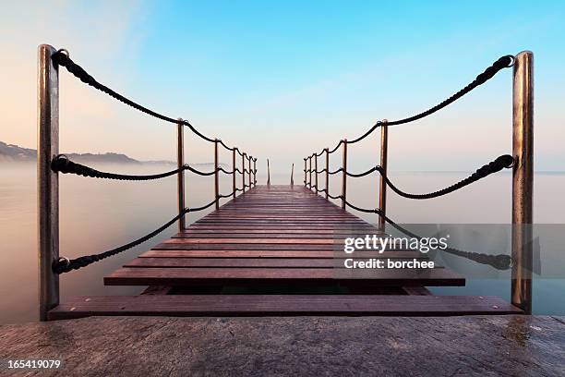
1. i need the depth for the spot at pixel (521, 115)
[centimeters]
130.2 centimeters
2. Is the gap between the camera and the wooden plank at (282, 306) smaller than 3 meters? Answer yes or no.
yes
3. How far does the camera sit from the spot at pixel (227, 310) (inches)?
50.2 inches
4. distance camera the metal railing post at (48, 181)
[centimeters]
128.6 centimeters
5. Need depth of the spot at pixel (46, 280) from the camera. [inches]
50.5 inches
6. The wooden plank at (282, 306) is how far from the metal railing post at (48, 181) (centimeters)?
99.5 centimeters
